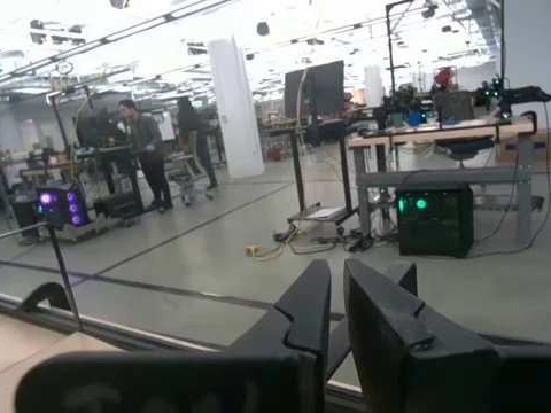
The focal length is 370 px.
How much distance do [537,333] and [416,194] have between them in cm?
115.4

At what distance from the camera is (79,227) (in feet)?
13.859

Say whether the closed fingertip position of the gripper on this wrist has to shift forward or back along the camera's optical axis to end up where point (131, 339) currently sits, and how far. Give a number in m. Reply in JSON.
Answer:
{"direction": "forward", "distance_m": 0.379}

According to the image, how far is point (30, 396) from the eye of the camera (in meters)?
0.036

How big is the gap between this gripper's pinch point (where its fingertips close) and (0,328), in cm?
66.7

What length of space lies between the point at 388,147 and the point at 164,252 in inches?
84.01

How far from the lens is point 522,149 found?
2322 mm

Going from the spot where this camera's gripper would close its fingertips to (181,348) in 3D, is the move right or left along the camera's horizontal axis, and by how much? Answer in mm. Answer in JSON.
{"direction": "left", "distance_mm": 126}

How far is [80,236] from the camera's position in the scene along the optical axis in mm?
4352

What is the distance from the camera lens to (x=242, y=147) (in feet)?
16.888

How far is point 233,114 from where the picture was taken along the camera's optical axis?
5.045 meters

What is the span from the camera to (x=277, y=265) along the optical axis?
2772mm

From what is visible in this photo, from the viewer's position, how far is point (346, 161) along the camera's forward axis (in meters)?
3.303

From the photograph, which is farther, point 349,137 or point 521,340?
point 349,137

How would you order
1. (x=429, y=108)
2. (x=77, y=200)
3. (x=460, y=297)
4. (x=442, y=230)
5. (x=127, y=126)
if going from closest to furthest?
(x=460, y=297) < (x=442, y=230) < (x=429, y=108) < (x=77, y=200) < (x=127, y=126)

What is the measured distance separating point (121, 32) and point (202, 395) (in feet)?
18.150

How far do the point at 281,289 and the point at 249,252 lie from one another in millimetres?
746

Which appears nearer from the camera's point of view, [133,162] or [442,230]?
[442,230]

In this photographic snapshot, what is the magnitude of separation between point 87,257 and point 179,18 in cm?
311.6

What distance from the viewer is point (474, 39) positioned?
4.159m

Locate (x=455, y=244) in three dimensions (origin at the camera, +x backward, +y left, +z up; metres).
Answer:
(-2.436, -1.215, -0.260)

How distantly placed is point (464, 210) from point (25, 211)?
4527 millimetres

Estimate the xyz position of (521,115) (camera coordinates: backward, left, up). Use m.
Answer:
(-2.583, -1.792, 0.665)

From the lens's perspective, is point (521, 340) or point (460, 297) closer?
point (521, 340)

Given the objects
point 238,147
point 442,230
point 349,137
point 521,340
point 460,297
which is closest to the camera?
point 521,340

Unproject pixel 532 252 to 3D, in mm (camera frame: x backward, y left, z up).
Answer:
(-2246, -1631, -296)

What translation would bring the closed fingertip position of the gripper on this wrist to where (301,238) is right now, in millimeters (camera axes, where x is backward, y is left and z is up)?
(-3161, -214, -258)
